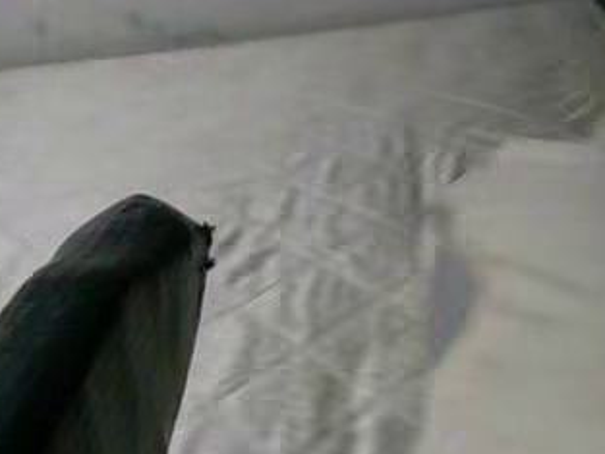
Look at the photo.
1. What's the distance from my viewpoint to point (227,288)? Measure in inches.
About 31.8 in.
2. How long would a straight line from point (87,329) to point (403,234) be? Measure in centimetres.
About 76.5 cm.
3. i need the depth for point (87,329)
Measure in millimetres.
About 73 mm.
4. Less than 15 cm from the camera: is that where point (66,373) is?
Yes.
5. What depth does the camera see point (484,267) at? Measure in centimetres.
About 51.7 cm.
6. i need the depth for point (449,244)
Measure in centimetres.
About 59.0 cm.
